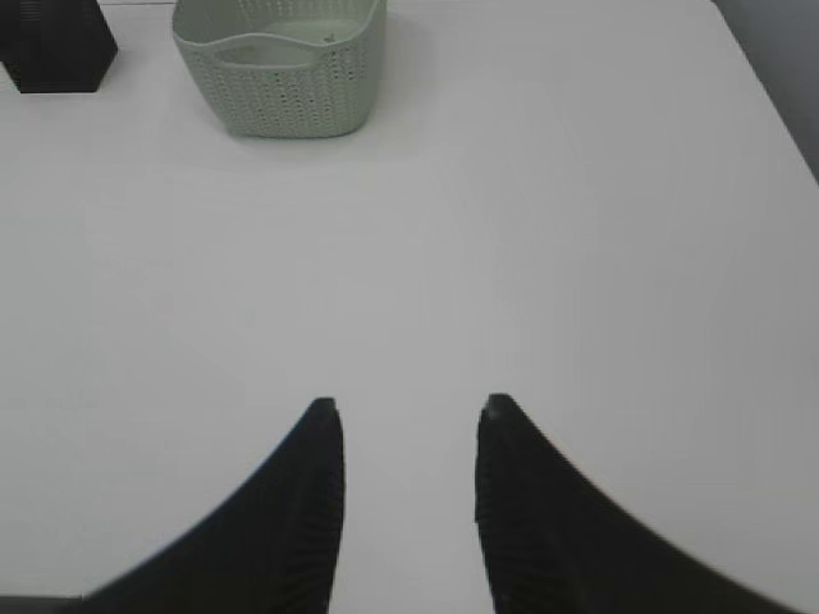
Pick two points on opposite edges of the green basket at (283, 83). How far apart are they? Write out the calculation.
Actual size ≈ 14.5 cm
Edges: (188, 69), (381, 69)
Size in pixels = 381 - 188 = 193 px
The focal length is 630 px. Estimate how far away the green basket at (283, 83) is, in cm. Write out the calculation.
Depth = focal length · actual size / size in pixels = 630 · 14.5 / 193 = 47.3 cm
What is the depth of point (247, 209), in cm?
47.1
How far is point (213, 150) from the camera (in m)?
0.514
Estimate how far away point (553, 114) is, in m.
0.526
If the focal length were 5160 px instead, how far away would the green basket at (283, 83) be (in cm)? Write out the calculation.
Depth = focal length · actual size / size in pixels = 5160 · 14.5 / 193 = 387.7 cm
